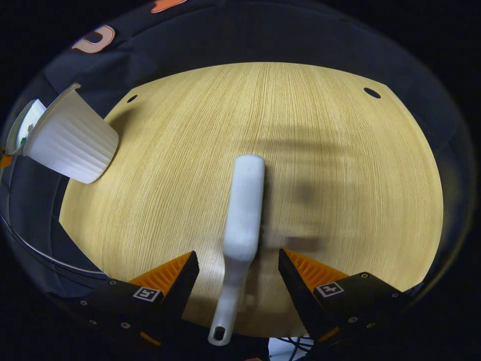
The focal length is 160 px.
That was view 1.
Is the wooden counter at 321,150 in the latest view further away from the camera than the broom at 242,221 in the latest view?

yes

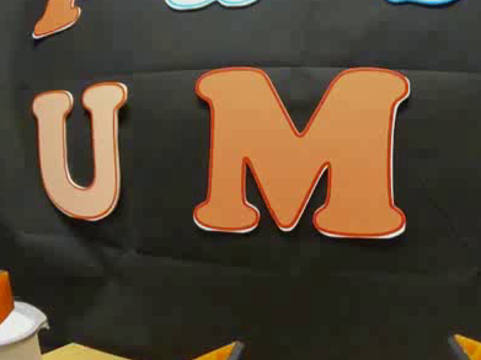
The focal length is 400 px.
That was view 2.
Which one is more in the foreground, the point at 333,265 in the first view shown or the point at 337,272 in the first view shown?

the point at 337,272 in the first view shown

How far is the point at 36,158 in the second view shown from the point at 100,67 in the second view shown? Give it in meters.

0.248 meters

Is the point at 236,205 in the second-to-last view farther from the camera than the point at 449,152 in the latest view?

no

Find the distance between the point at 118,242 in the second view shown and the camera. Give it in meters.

0.688 meters

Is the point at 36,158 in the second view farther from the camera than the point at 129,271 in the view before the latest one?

yes

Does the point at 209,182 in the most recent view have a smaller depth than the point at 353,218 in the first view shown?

no

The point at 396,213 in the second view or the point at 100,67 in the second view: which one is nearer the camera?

the point at 396,213 in the second view

